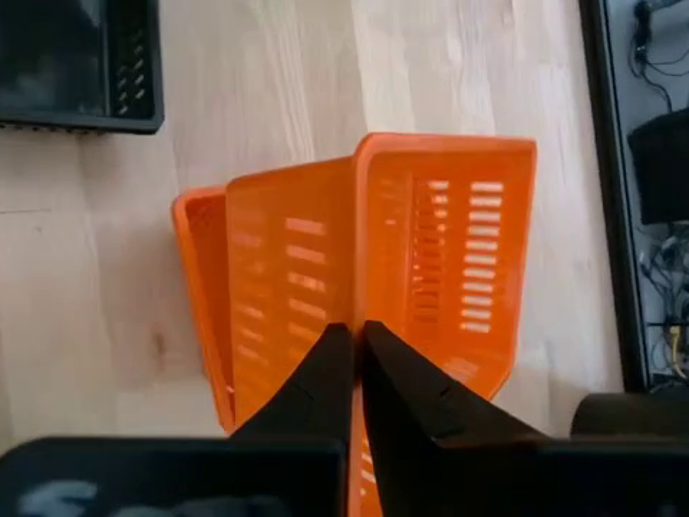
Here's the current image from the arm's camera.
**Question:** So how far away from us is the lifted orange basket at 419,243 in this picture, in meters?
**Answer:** 0.227 m

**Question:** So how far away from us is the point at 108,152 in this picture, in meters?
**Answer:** 0.236 m

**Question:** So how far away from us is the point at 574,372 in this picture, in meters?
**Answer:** 0.464 m

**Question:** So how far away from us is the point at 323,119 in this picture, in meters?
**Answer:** 0.316 m

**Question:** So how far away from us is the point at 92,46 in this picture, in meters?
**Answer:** 0.232 m

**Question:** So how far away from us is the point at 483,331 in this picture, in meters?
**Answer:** 0.228 m

